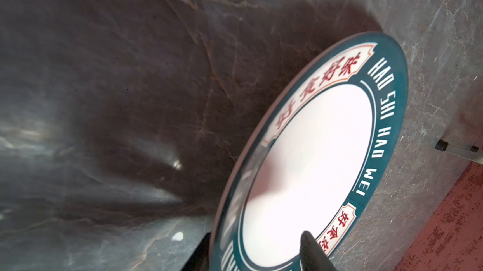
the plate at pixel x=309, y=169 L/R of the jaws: Right.
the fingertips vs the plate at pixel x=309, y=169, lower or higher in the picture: Lower.
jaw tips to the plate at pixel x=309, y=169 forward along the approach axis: 4.4 centimeters.
